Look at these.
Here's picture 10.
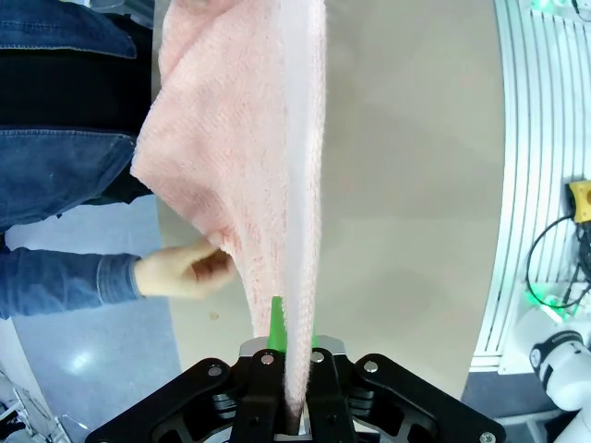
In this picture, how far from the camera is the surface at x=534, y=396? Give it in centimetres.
146cm from the camera.
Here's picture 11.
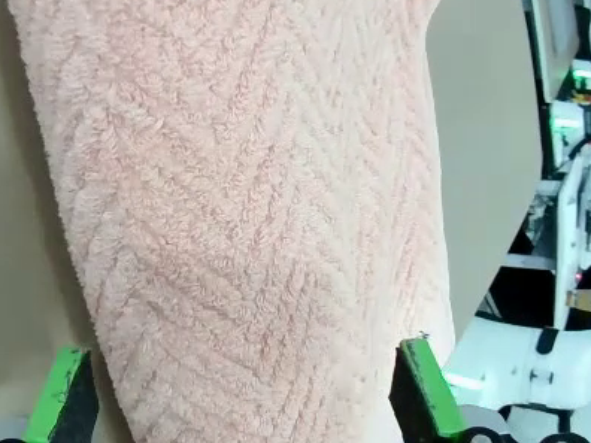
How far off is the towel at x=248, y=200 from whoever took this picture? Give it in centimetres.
About 14cm from the camera.
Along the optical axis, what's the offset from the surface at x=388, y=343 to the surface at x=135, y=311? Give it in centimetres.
Approximately -7cm.
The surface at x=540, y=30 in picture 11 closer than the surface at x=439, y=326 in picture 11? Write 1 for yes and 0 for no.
0
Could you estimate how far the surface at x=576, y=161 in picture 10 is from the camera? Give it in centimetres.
The surface at x=576, y=161 in picture 10 sits about 53cm away.
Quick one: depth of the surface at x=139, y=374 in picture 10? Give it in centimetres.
Its depth is about 197cm.
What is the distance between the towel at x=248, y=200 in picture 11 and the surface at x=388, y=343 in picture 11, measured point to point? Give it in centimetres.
roughly 10cm
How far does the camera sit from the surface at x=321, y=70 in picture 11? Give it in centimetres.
15cm, roughly.
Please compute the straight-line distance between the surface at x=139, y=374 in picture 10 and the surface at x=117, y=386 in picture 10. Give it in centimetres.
Close to 35cm.
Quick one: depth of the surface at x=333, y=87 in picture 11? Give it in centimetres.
Its depth is about 16cm.
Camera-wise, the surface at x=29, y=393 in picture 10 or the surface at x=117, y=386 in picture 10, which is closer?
Pretty sure it's the surface at x=117, y=386 in picture 10.
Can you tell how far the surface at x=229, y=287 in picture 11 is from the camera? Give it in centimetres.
Looks like 14cm.
